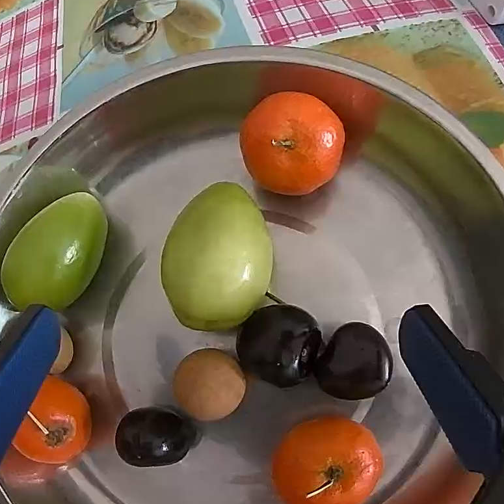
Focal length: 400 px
Width-wise, the tangerine seen at (292, 138) comes in at 1.5in.
Between the dark plum seen at (278, 341) and the round steel tray, the object deeper in the scene is the round steel tray.
The distance of the dark plum seen at (278, 341) from the tangerine seen at (292, 138) is about 2.7in.
